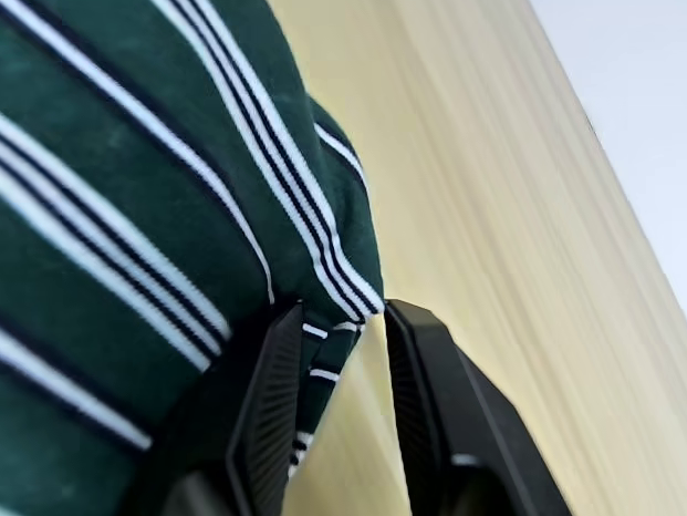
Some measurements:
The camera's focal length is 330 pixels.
The point at (343, 400) appears at a camera distance of 0.098 metres.
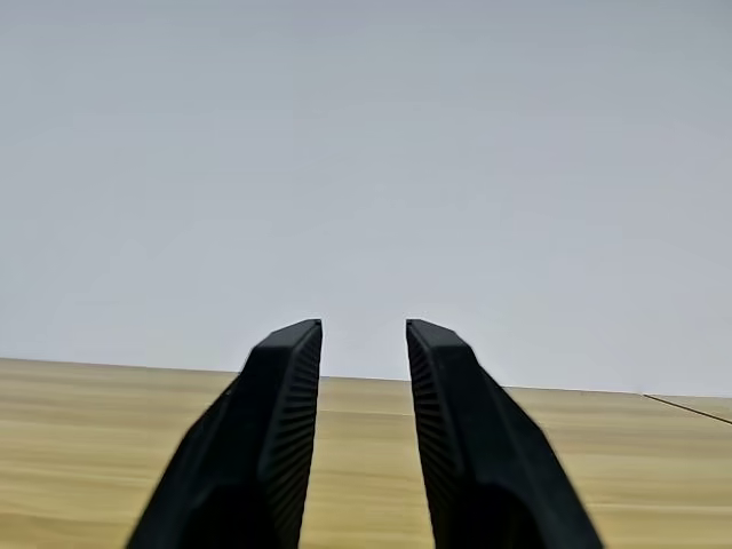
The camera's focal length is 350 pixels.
The point at (215, 159) appears at a camera distance of 0.720 metres.
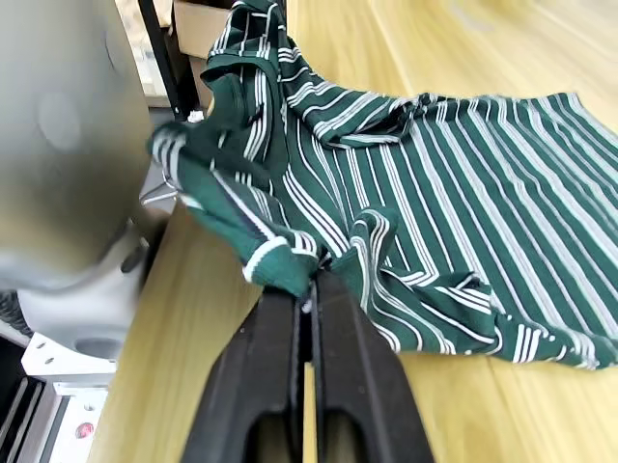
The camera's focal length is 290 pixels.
The point at (402, 66) appears at a camera distance of 0.405 metres.
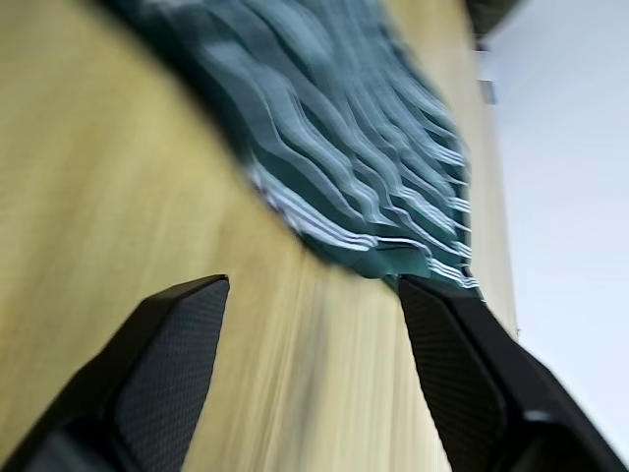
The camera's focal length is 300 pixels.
The point at (79, 75) appears at a camera distance of 0.091 metres.
